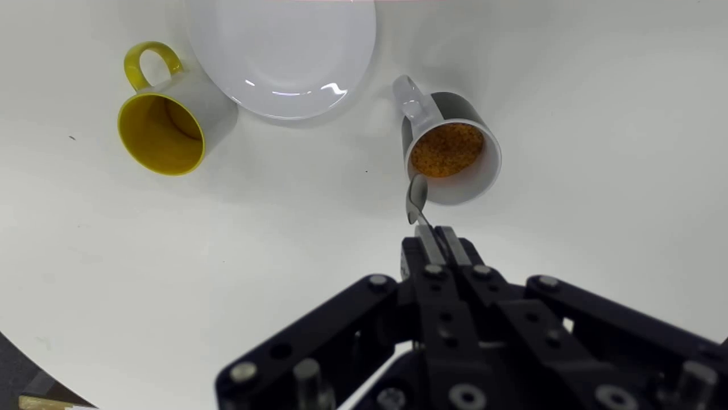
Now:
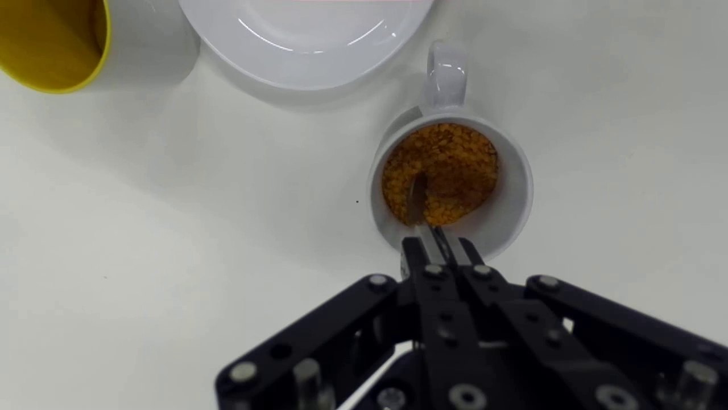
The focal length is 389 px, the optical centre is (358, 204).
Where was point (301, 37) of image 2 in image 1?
[298, 82]
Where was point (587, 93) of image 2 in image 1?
[494, 60]
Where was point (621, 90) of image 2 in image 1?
[517, 52]
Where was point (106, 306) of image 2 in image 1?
[229, 279]
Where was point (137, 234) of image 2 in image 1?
[234, 230]
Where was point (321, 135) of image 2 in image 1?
[330, 137]
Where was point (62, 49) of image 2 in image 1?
[164, 141]
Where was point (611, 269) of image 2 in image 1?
[546, 166]
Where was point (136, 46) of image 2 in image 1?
[212, 132]
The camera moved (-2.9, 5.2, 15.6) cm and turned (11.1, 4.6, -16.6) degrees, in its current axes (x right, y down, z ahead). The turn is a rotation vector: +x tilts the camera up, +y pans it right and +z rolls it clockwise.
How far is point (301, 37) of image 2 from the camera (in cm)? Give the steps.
In image 1: (298, 82)
Lens distortion: small
Without the rotation = (298, 82) rotated by (-11.1, -4.6, 16.6) degrees = (295, 143)
Parallax in y = 143 − 37 = 106 px
Pixels from centre = 143 − 204 = -61 px
Depth = (focal length × move down − pixels from centre × move ahead) ÷ parallax = (389 × 5.2 − (-61) × 15.6) ÷ 106 = (2022.8 − (-951.6)) ÷ 106 = 2974.4 ÷ 106 = 28.1 cm
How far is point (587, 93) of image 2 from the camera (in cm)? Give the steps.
In image 1: (494, 60)
Lens distortion: small
Without the rotation = (494, 60) rotated by (-11.1, -4.6, 16.6) degrees = (478, 179)
Parallax in x = 478 − 587 = -109 px
Pixels from centre = 478 − 358 = 120 px
Depth = (focal length × move right − pixels from centre × move ahead) ÷ parallax = (389 × (-2.9) − 120 × 15.6) ÷ (-109) = (-1128.1 − 1872) ÷ (-109) = -3000.1 ÷ (-109) = 27.5 cm
